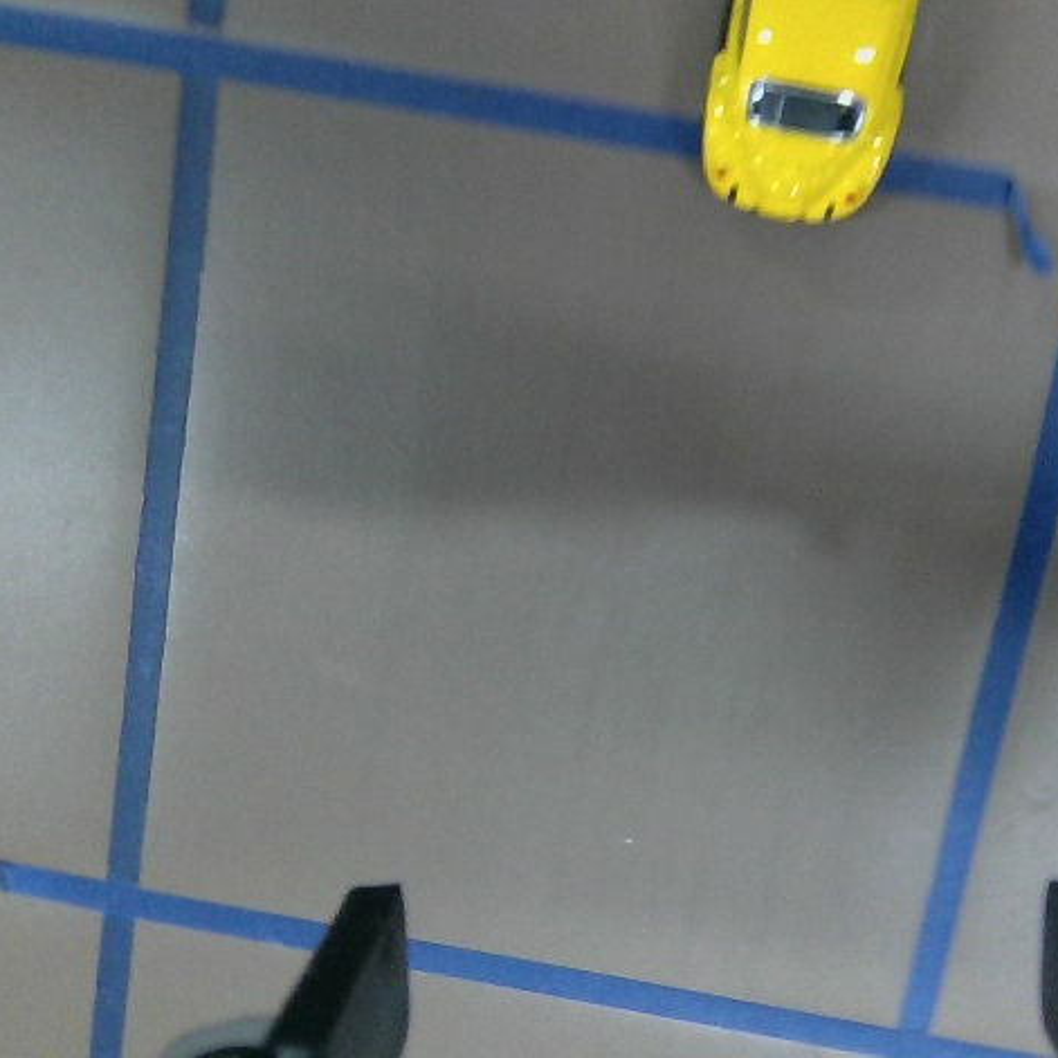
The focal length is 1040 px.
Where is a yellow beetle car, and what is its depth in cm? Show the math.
Position in the image: (805, 97)
Opposite edges: (710, 79), (901, 108)
Size in the image = √((901 − 710)² + (108 − 79)²) = 193 px
Actual size ≈ 4.7 cm
Distance = focal length × actual size / size in the image = 1040 × 4.7 / 193 = 25.3 cm
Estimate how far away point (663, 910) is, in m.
0.311
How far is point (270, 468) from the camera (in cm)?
29.3
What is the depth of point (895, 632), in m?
0.294
